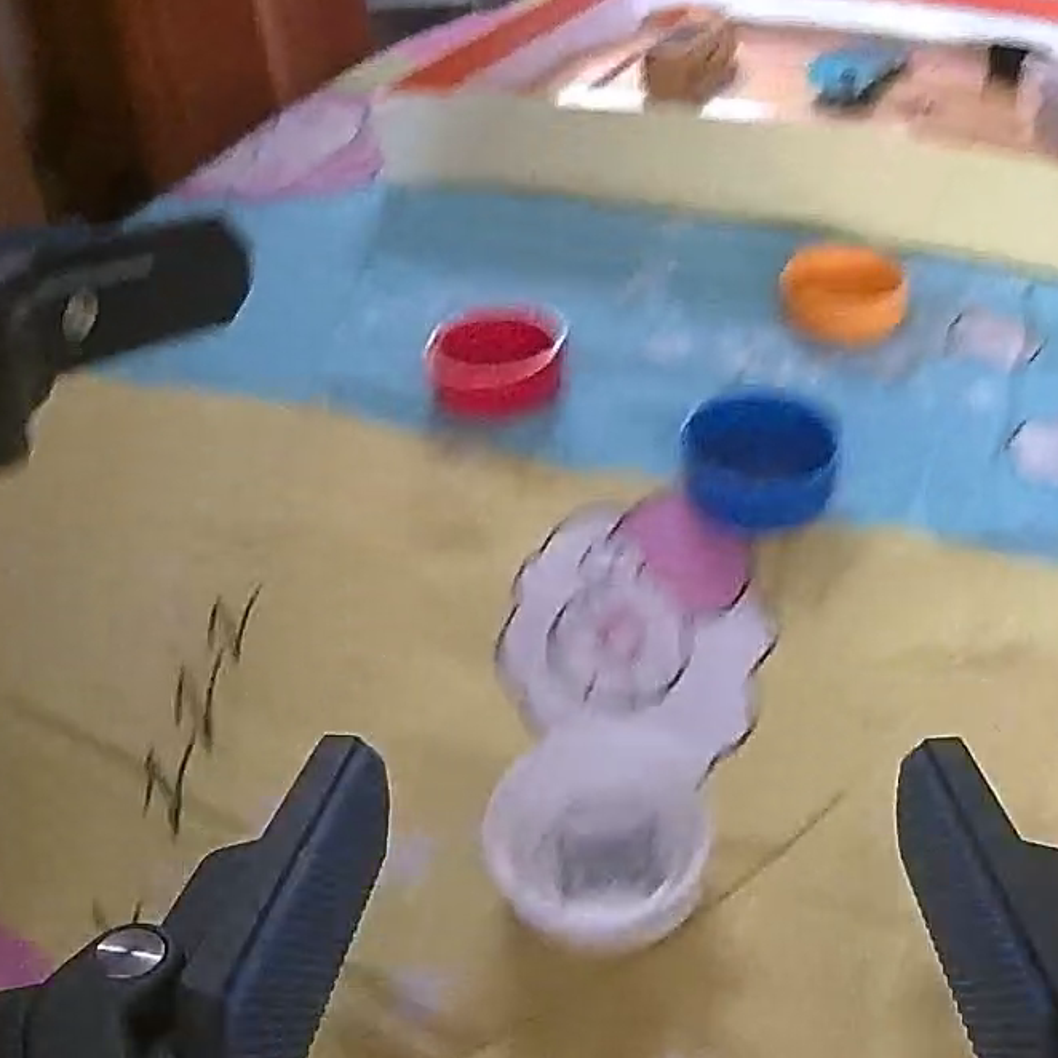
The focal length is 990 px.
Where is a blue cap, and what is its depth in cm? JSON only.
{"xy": [758, 459], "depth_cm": 19.3}
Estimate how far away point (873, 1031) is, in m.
0.111
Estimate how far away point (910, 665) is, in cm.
15.7
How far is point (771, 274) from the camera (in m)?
0.253
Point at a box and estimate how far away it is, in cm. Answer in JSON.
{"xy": [862, 203], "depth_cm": 26.1}
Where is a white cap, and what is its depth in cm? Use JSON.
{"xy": [598, 843], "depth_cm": 13.3}
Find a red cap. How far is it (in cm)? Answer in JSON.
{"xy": [497, 358], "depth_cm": 21.8}
